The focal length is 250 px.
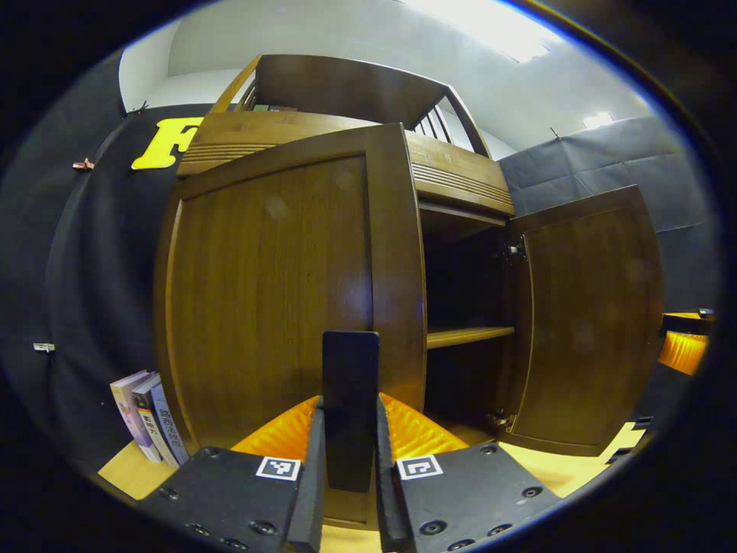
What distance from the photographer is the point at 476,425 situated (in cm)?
42.4

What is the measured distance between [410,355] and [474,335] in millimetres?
254

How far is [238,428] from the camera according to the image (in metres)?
0.159

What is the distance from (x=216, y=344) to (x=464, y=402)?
0.544m

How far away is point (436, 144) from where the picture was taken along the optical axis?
37.2 centimetres

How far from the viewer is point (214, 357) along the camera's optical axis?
17.3 cm

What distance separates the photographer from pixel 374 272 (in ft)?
0.520

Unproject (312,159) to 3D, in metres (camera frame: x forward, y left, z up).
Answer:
(0.180, 0.045, 0.112)

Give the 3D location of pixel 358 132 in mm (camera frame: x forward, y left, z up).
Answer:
(175, 6, 139)

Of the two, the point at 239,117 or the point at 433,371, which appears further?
the point at 433,371

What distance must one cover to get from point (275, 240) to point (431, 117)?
2.659ft

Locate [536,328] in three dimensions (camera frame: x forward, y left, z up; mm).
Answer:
(343, -291, -98)

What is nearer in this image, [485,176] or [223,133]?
[223,133]

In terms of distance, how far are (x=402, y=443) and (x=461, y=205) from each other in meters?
0.386

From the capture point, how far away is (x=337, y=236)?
169 millimetres

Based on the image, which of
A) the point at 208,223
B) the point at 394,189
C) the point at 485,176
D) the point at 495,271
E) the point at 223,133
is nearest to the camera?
the point at 394,189

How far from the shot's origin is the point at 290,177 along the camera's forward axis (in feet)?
0.596

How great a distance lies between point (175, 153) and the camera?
54.5 cm

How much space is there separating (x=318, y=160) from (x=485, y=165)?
1.284 ft

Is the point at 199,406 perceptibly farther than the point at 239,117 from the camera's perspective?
No

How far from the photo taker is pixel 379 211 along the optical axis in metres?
0.163

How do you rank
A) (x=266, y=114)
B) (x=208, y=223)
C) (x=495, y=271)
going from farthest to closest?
(x=495, y=271) → (x=266, y=114) → (x=208, y=223)

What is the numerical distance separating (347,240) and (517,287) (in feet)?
1.214
